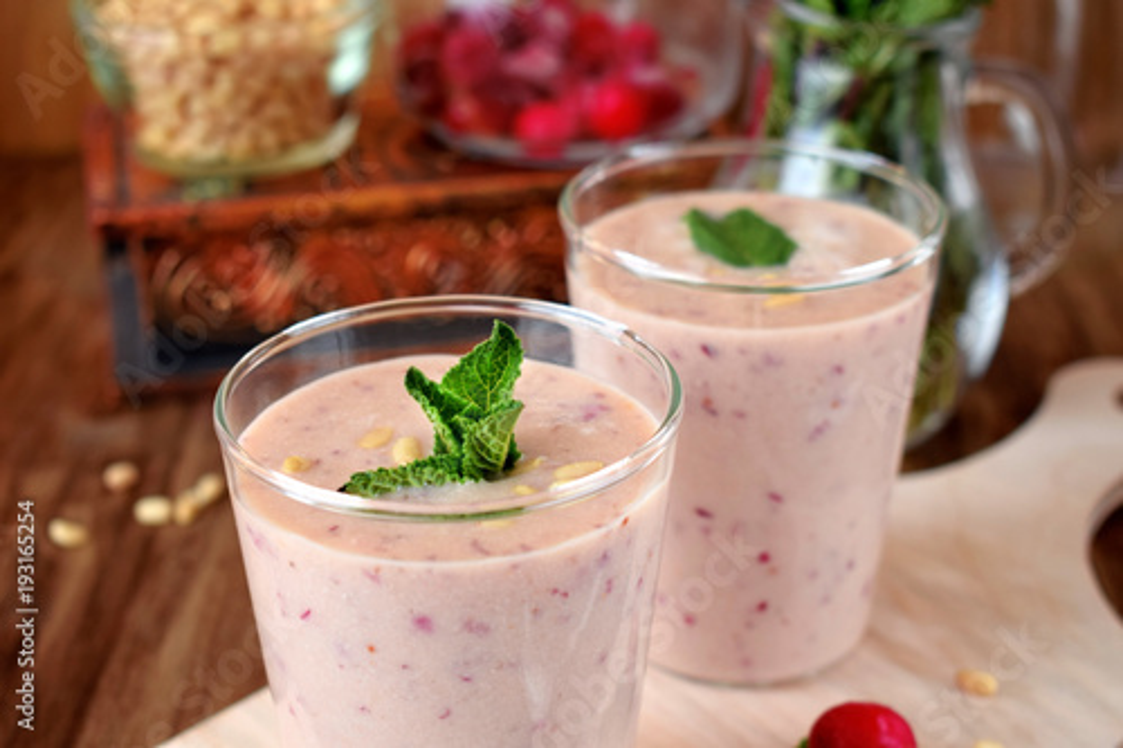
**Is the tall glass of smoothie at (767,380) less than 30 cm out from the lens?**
no

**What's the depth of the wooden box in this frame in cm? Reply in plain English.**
Depth: 65.6 cm.

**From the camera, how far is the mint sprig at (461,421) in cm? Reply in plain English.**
I'd say 40.3 cm.

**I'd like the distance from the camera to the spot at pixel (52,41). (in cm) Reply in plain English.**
Estimated at 80.3 cm.

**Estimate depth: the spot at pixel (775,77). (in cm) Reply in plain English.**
The spot at pixel (775,77) sits about 59.2 cm away.

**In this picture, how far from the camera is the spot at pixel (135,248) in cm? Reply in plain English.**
I'd estimate 64.7 cm.

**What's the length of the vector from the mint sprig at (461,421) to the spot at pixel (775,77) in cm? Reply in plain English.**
Approximately 22.1 cm.

